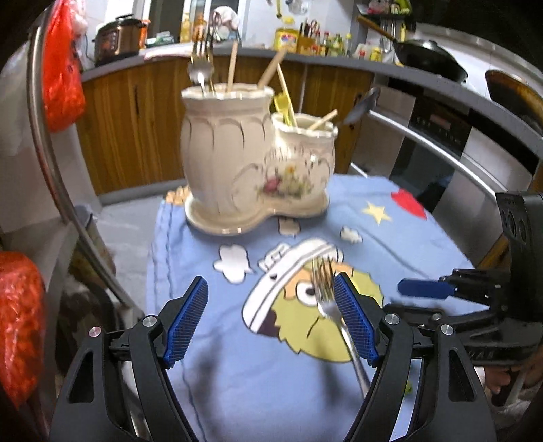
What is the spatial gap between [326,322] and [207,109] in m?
0.205

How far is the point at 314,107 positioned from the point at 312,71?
0.199 m

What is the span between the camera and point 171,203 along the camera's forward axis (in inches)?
10.07

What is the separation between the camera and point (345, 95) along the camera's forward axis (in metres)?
0.672

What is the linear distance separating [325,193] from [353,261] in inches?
4.08

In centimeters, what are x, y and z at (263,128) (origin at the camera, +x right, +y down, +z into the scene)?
(-0.8, -8.2, 16.5)

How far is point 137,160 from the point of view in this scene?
890 mm

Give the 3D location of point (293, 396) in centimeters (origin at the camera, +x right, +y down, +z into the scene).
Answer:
(1.6, 12.8, 11.7)

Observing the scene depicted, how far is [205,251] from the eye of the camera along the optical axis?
0.700ft

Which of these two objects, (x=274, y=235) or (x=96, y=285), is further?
(x=96, y=285)

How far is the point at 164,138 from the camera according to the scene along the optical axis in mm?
879

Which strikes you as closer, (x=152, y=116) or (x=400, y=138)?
(x=400, y=138)

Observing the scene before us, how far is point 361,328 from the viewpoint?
7.5 centimetres

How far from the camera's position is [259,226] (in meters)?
0.252

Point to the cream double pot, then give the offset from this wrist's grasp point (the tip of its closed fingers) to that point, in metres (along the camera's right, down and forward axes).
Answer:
(251, 159), offset (-0.017, -0.090, 0.039)

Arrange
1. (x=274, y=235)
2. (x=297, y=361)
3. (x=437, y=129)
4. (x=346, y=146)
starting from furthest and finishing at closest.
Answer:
(x=346, y=146), (x=437, y=129), (x=274, y=235), (x=297, y=361)

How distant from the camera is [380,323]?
7.1 cm

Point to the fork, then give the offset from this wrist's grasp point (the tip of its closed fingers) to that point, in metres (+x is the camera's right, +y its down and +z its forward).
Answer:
[327,302], offset (0.053, 0.039, 0.055)

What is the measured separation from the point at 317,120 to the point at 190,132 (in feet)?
0.522
